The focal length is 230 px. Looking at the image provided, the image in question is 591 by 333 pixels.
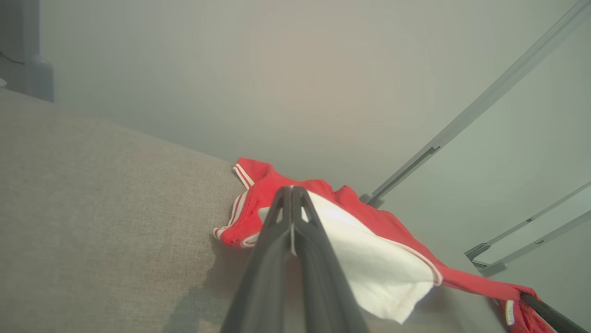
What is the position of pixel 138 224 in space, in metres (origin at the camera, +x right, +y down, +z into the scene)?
(-0.128, 0.038, 0.182)

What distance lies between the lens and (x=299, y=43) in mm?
462

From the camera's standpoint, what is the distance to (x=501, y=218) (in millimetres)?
1078

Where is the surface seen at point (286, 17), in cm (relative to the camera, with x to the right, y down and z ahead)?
(-1.7, -30.6, 42.7)

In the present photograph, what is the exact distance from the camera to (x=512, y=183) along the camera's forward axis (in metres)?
0.888

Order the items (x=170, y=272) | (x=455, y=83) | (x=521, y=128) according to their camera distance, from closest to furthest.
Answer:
(x=170, y=272)
(x=455, y=83)
(x=521, y=128)

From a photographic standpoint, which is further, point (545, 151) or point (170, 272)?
point (545, 151)

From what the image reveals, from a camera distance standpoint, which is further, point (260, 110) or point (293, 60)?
point (260, 110)

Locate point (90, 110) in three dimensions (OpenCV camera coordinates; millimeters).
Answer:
(-461, -151, 491)

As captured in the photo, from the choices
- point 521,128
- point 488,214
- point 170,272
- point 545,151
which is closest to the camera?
point 170,272

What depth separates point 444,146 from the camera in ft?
2.326

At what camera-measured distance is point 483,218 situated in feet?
3.467

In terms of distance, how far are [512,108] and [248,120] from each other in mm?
763

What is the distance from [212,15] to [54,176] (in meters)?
0.384

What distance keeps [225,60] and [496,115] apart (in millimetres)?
767

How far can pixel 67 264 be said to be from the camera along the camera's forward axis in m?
0.138

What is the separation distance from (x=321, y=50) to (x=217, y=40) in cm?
21.2

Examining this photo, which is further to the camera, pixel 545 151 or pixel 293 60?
pixel 545 151

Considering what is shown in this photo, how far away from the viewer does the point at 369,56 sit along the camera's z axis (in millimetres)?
497

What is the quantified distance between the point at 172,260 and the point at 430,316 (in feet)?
1.087

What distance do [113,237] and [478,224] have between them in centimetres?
139.3

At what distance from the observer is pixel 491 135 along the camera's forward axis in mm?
700

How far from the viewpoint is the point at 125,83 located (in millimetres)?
467
